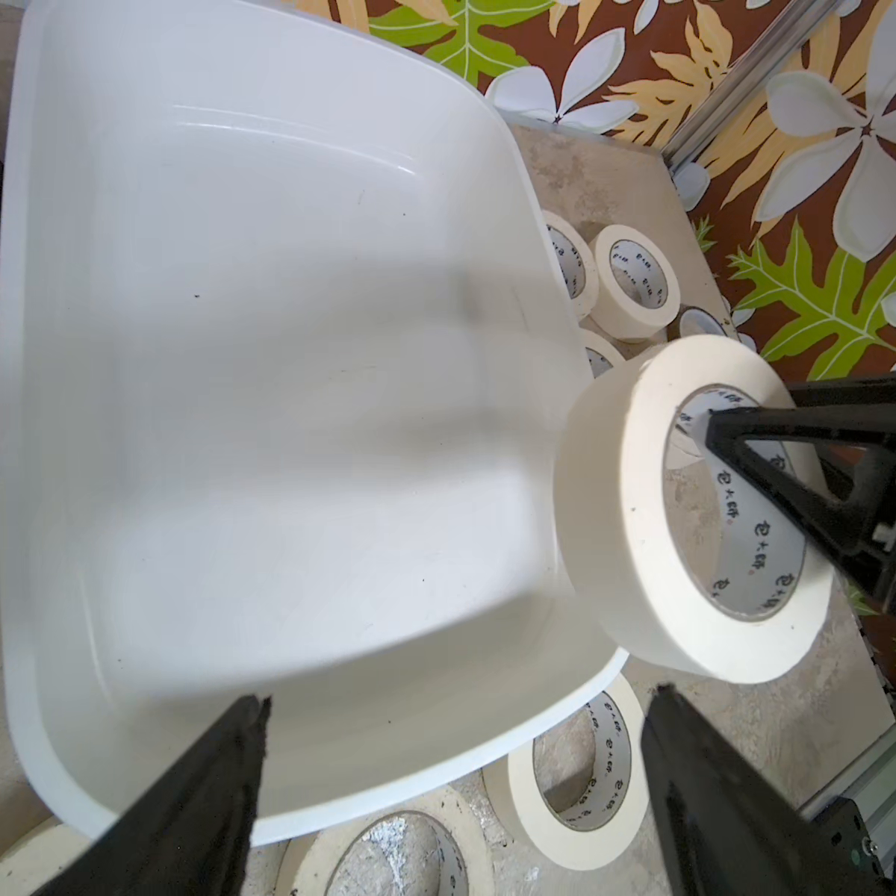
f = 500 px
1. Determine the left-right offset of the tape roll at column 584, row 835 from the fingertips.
Right: 0.073 meters
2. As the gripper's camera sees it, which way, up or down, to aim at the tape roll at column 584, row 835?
Down
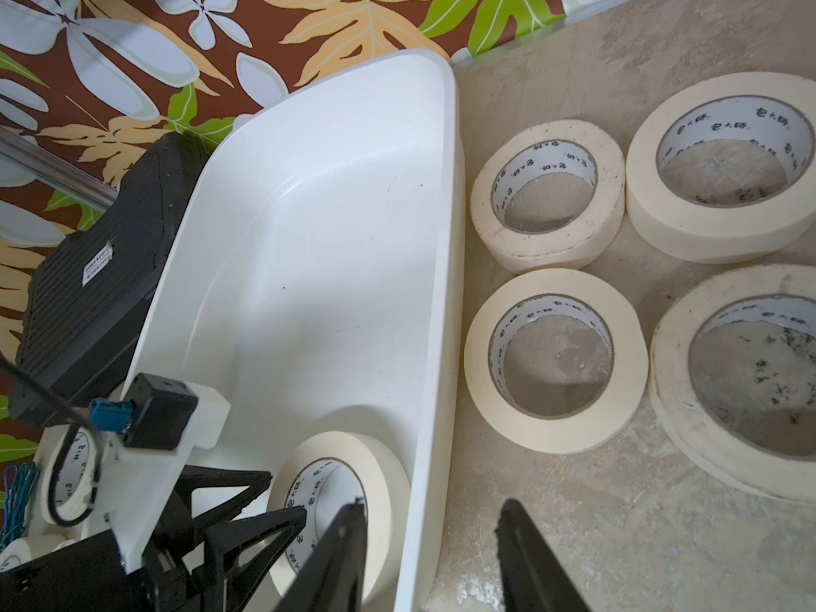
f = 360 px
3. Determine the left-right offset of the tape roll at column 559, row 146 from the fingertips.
Right: 0.105 meters
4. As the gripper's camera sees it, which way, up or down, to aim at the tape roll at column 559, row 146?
Up
